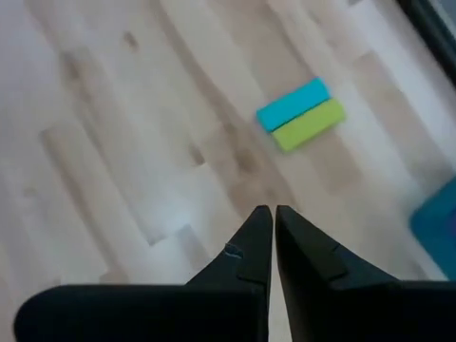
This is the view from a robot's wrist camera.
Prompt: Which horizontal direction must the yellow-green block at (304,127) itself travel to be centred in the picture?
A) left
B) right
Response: A

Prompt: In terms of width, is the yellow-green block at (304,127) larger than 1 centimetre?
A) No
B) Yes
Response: B

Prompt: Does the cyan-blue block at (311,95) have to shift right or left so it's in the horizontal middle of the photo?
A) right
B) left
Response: B

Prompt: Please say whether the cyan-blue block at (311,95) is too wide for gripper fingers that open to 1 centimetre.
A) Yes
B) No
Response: A

